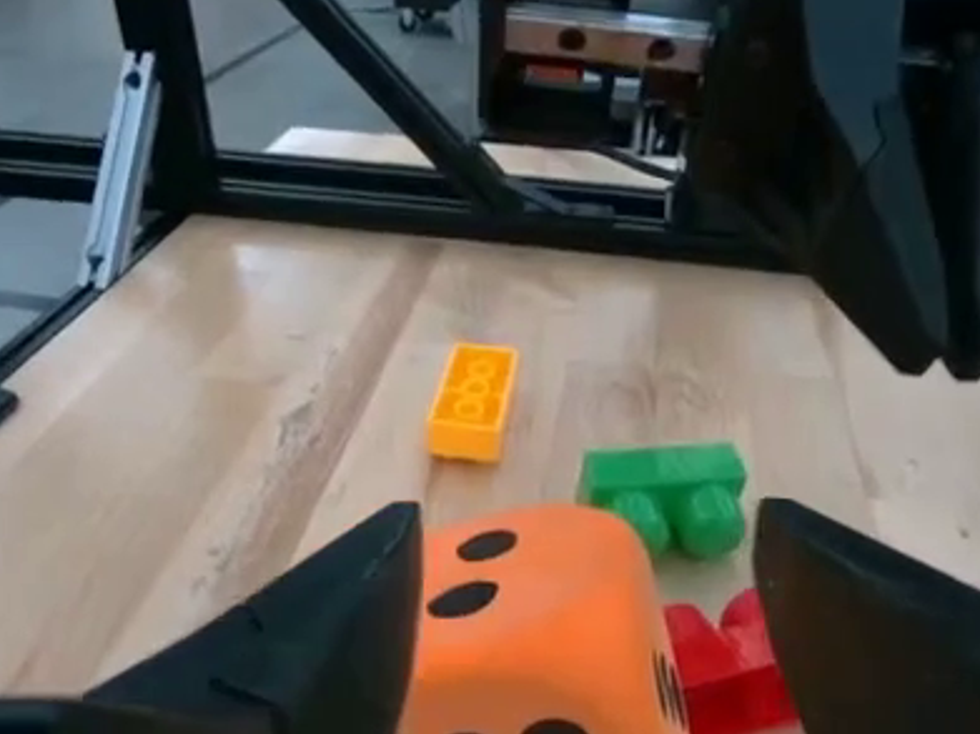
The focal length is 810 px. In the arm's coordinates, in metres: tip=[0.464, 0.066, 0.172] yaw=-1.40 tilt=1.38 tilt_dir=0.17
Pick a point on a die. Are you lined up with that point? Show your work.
Die: pixel (530, 627)
Going straight down, the gripper lands: below the picture
Gap right in the picture: about -0.005 m
Gap up in the picture: about 0.038 m
Picture right, in the arm's axes = (cos(yaw), sin(yaw)) = (cos(-1.40), sin(-1.40)) = (0.170, -0.985)
Picture up, in the arm's axes = (-sin(yaw), cos(yaw)) = (0.985, 0.170)
Move = gap right * picture right + gap up * picture up = -0.005 * (0.170, -0.985) + 0.038 * (0.985, 0.170) = (0.037, 0.011) m
Goal = tip + move = (0.464, 0.066) + (0.037, 0.011) = (0.501, 0.077) m
Distance to move = sqrt(0.037^2 + 0.011^2) = 0.039 m
Lined up (within 0.02 m)? 0.039 >= 0.02, so no
